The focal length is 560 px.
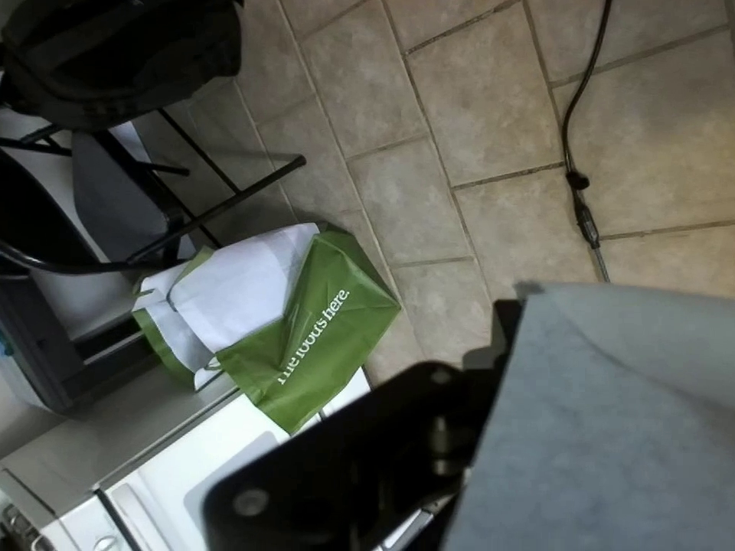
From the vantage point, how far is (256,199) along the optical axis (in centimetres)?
184.5

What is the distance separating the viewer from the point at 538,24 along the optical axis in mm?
982

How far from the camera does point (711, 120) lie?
2.816 ft

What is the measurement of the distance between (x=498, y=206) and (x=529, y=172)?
0.385 ft

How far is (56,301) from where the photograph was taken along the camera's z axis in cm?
191.3

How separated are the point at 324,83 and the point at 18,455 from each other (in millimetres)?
1365

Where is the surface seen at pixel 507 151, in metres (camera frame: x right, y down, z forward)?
(0.290, -0.257, 1.144)

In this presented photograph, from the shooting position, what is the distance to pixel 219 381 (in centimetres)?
161.9

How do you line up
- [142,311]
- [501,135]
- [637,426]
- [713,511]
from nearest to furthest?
[713,511] → [637,426] → [501,135] → [142,311]

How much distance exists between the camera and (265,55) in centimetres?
151.4

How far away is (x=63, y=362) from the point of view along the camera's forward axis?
1543 millimetres

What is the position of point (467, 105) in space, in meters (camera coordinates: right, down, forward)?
(0.209, -0.354, 1.160)

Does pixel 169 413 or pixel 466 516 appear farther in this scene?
pixel 169 413

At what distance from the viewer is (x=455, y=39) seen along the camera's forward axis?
1.110m

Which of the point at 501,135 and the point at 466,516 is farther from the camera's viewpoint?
the point at 501,135

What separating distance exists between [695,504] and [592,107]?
1.031 m

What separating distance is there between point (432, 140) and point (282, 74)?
491mm

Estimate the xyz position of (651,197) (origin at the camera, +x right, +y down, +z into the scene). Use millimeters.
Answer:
(515, -141, 978)

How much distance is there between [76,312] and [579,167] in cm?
166.6

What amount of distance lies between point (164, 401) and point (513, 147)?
3.872 feet

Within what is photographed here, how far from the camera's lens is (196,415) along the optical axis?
4.884 feet

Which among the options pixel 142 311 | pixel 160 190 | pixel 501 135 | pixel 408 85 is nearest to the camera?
pixel 501 135

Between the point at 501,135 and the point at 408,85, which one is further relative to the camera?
the point at 408,85
